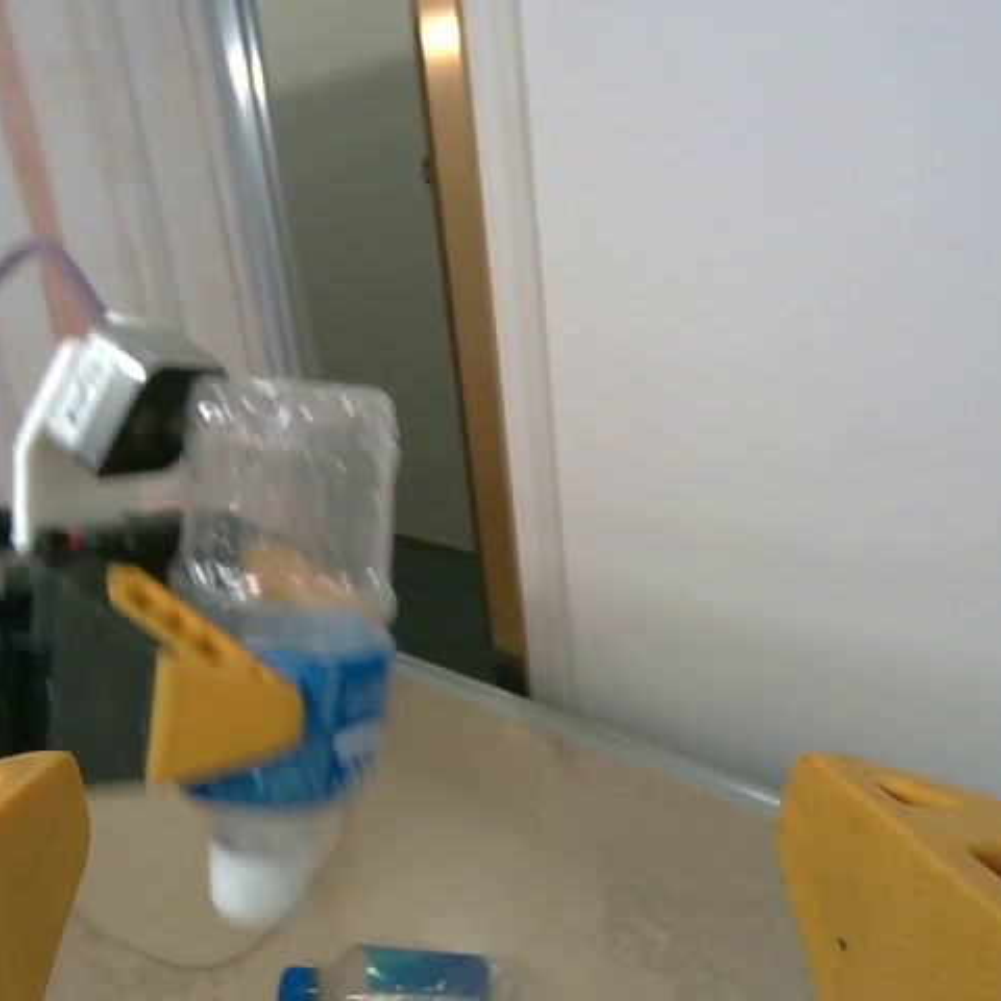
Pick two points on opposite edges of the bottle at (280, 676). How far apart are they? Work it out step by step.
Physical size ≈ 16.0 cm
Opposite edges: (276, 921), (287, 381)
Apparent size = √((287 - 276)² + (921 - 381)²) = 540 px
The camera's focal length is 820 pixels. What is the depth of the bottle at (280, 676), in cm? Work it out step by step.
Depth = focal length · physical size / apparent size = 820 · 16.0 / 540 = 24.3 cm
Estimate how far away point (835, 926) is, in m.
0.08
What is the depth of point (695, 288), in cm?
70.3
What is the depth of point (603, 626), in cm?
90.2
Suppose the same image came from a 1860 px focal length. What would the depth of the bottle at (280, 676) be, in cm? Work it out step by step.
Depth = focal length · physical size / apparent size = 1860 · 16.0 / 540 = 55.1 cm
